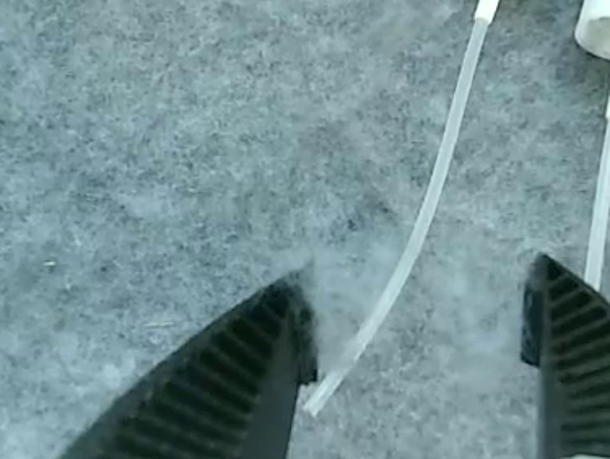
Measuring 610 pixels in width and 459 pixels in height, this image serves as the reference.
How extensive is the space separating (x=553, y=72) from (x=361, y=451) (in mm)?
93

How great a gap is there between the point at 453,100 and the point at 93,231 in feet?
0.284

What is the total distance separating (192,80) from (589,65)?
0.090m

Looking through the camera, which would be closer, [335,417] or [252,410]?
[252,410]

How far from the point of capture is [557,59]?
160mm

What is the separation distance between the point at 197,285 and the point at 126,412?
0.068m

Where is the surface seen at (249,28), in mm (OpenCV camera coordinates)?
(-13, -47, 170)

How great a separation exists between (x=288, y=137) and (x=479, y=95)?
0.145 ft

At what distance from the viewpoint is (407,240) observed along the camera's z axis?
0.161 m

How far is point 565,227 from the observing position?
0.514 ft

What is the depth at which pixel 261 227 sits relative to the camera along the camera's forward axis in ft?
0.544

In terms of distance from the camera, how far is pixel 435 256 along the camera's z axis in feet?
0.525

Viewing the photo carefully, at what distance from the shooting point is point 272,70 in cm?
16.8

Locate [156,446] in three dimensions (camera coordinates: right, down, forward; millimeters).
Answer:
(-18, 27, 94)

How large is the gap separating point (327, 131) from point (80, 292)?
0.066 m

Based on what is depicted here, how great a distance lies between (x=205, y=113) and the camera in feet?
0.558

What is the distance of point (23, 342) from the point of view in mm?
171

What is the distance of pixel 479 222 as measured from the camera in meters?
0.159

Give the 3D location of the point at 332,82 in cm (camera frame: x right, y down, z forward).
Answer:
(0.6, -3.4, 16.6)

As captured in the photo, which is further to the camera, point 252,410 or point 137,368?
point 137,368

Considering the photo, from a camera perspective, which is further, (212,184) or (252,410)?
(212,184)
